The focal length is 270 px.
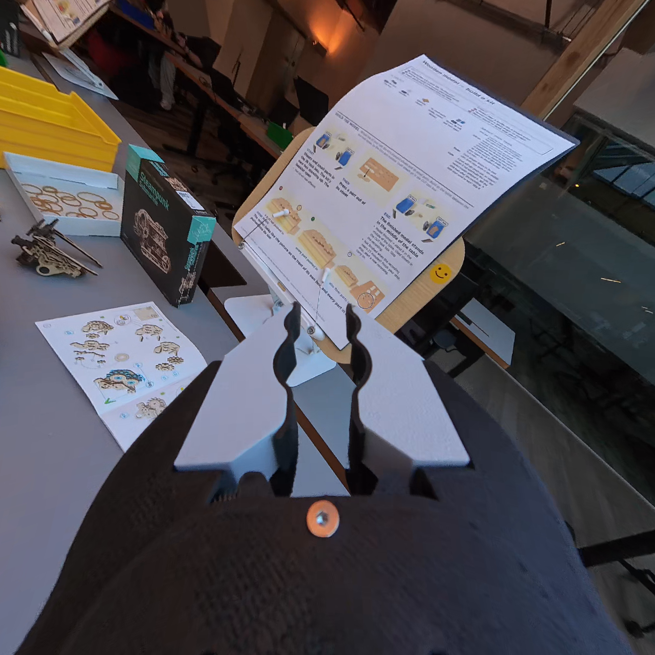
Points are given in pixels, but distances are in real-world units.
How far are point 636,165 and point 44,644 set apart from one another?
4505mm

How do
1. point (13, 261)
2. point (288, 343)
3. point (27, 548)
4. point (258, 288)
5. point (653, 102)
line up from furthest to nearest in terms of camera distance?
point (653, 102)
point (258, 288)
point (13, 261)
point (27, 548)
point (288, 343)

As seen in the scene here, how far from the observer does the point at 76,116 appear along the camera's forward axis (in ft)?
2.043

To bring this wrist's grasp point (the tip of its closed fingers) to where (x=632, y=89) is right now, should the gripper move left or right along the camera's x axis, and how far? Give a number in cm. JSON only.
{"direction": "right", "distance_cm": 278.6}

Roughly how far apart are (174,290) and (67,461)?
0.265 metres

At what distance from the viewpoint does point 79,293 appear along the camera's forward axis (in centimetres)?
39.6

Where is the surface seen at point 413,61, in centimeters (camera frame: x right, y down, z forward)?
(14.0, -43.3, 44.7)

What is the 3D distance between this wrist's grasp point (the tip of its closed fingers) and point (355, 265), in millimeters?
247

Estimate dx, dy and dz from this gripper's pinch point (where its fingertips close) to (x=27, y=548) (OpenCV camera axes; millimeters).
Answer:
(-239, 190, 67)

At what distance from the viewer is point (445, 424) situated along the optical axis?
72mm

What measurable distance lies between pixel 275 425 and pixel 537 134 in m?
0.507

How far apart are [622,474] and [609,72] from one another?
13.709ft

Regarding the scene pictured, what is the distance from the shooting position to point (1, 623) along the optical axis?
19.2 centimetres

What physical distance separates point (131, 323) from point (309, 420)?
308mm

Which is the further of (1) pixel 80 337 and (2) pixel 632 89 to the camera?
(2) pixel 632 89

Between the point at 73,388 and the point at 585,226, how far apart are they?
4256 mm

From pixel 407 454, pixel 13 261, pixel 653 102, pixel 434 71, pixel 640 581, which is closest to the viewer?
pixel 407 454

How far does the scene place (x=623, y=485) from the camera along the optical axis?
9.691ft

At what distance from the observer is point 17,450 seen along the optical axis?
0.839ft

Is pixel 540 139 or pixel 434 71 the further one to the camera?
pixel 434 71

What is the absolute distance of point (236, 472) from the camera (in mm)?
63

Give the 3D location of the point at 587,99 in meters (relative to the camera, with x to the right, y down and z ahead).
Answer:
(2.531, -2.222, 2.674)

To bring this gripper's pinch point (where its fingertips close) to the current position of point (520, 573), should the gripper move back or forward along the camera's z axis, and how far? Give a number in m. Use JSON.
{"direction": "back", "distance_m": 0.110}

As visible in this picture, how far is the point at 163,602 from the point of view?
0.041m

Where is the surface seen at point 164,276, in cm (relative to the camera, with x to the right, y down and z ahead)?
(-26.9, -8.4, 45.4)

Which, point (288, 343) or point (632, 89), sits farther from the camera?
point (632, 89)

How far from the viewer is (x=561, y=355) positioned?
4053 millimetres
